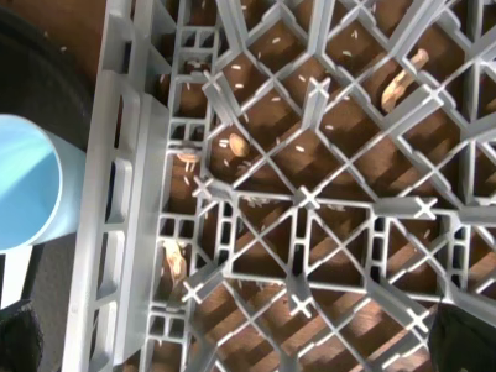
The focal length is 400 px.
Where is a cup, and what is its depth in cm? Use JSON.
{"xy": [12, 169], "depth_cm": 26.7}
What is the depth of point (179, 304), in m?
0.270
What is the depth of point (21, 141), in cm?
25.5
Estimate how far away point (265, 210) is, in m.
0.279
